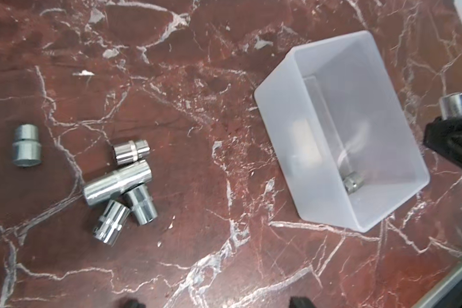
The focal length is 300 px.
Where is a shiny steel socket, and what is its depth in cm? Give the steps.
Pixel: (107, 188)
Opposite edges: (85, 197), (149, 168)
Size in the image = √((149 − 85)² + (197 − 168)²) = 70 px
Physical size ≈ 4.7 cm
Depth = focal length × physical size ÷ size in the image = 300 × 4.7 ÷ 70 = 20.1 cm
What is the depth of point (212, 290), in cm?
23.9
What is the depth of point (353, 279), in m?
0.303
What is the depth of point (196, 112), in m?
0.268
